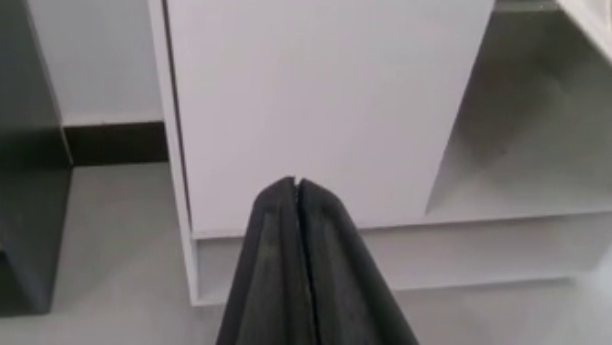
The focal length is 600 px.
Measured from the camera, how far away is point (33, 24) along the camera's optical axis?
0.630m

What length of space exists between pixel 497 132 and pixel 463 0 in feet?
0.864

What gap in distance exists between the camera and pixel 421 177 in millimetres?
532

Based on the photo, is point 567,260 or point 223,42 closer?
point 223,42

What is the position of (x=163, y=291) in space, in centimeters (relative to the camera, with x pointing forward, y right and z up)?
(63.4, -15.5, -12.9)

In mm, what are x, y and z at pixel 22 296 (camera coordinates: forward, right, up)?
(589, -294, -128)

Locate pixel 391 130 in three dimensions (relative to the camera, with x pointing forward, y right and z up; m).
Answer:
(0.490, 0.067, 0.032)

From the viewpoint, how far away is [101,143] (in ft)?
2.437

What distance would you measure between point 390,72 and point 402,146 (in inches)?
3.01

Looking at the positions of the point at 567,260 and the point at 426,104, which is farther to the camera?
the point at 567,260

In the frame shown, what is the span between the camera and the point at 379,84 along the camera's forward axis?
0.456 m

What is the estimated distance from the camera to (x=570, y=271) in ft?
2.173

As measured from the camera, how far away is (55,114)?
69.3 cm

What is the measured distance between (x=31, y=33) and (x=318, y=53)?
0.367 meters

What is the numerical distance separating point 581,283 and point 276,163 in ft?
1.322

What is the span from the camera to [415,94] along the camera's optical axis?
0.468 m

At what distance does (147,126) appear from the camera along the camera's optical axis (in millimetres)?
740

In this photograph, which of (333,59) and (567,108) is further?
(567,108)

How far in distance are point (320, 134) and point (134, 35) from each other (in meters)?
0.296

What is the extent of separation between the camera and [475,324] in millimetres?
638

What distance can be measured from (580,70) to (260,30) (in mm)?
420
